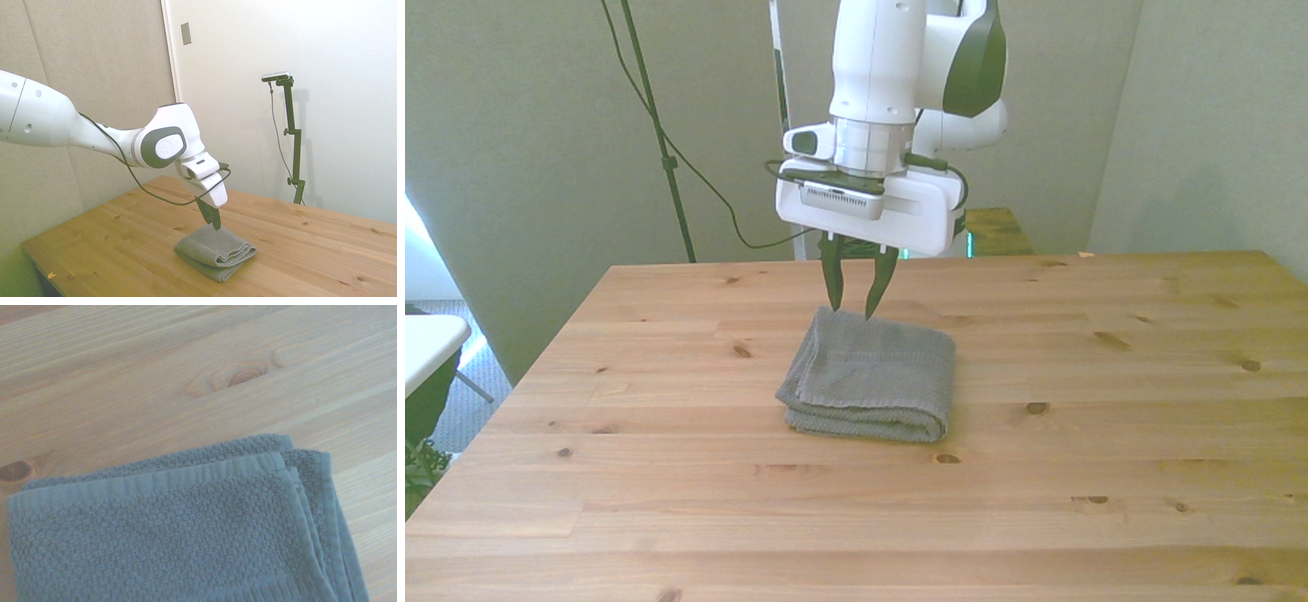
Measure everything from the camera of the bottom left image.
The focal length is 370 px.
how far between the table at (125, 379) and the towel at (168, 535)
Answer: ~12.0 centimetres
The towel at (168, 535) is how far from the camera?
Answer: Looks like 24.3 centimetres.
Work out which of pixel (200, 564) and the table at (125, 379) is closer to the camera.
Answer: Pixel (200, 564), I think.
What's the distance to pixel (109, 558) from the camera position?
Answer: Looks like 23.6 centimetres.
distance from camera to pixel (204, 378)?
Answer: 28.6 centimetres.
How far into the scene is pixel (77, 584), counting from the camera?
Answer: Approximately 23.1 centimetres.
